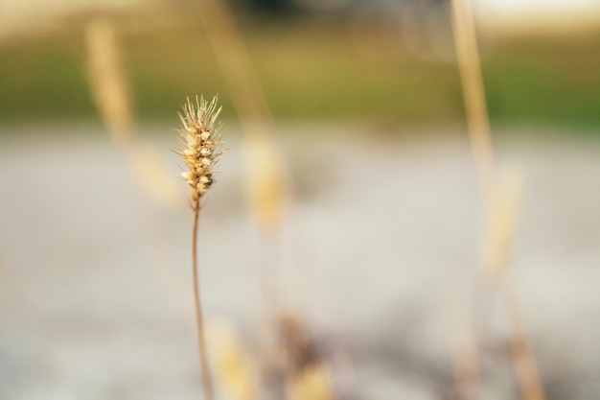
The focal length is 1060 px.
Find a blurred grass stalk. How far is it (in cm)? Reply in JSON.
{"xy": [131, 143], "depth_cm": 40.7}
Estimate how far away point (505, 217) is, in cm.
33.8
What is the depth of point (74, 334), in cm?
48.4
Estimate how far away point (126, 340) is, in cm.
48.0
